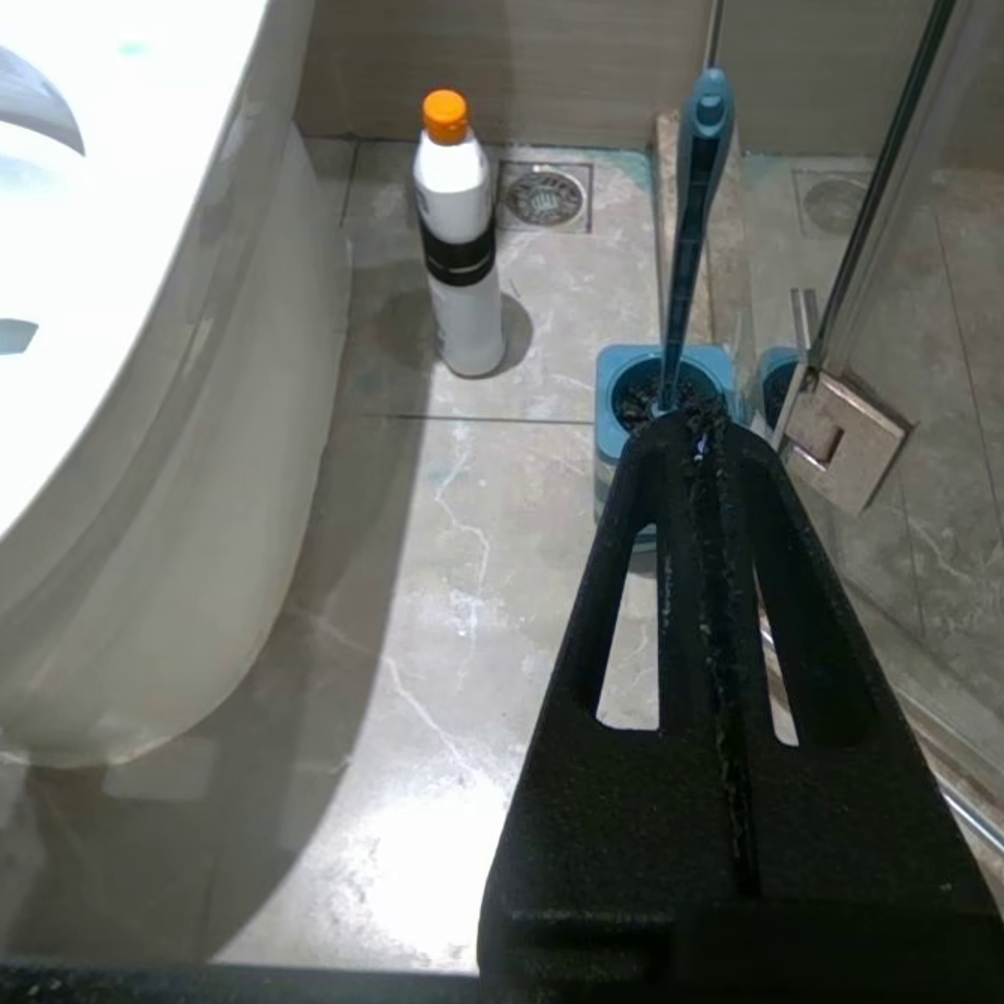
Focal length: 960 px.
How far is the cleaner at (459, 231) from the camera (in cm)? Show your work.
Physical span ≈ 5.7 cm
Opposite edges: (422, 236), (495, 228)
Span in the image = sqrt((495 - 422)^2 + (236 - 228)^2) = 73 px
Depth = focal length * physical span / span in the image = 960 * 5.7 / 73 = 75.0 cm
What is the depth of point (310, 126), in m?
1.06
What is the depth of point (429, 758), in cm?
72.0
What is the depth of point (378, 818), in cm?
69.9
